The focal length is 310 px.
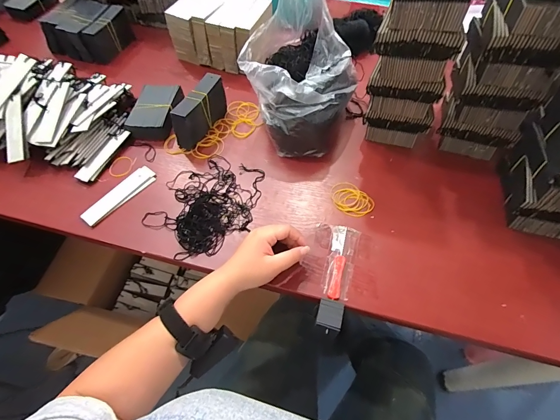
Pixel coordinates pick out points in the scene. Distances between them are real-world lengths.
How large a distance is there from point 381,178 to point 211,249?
1.033 ft

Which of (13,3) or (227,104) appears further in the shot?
(13,3)

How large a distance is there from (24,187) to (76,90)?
0.684ft

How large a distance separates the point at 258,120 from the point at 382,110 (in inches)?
9.51

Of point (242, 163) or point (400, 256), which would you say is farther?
point (242, 163)

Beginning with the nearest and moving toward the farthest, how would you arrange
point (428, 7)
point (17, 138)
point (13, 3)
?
1. point (428, 7)
2. point (17, 138)
3. point (13, 3)

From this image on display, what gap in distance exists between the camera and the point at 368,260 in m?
0.464

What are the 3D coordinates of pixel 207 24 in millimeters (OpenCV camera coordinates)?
(-153, -392, 653)

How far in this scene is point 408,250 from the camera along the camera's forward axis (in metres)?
0.470

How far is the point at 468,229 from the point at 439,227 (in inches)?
1.62

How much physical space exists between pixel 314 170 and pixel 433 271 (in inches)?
9.98

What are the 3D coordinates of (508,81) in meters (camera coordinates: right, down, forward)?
(0.322, -0.182, 0.437)

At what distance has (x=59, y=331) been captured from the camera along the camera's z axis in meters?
0.782

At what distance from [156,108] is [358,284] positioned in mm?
495

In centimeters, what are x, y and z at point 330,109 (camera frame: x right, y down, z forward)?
(8.3, -16.6, 51.3)

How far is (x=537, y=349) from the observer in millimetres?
393

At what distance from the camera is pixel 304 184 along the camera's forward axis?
1.779 feet

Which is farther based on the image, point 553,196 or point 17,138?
point 17,138

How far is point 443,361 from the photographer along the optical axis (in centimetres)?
103.2

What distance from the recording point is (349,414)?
1.903 feet

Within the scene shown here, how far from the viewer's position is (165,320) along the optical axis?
0.393 meters

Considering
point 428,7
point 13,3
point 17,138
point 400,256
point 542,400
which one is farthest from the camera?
point 542,400

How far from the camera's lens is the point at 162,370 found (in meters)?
0.366
